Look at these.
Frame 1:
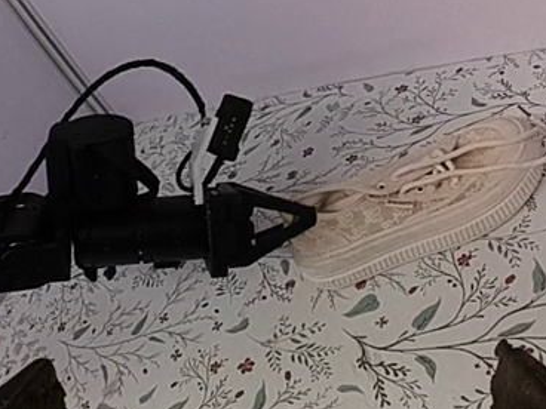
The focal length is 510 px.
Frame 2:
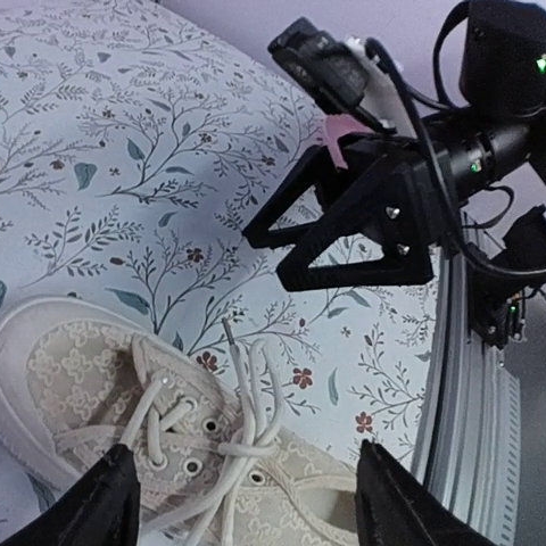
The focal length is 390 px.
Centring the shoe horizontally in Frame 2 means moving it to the right.
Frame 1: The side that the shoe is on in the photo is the right.
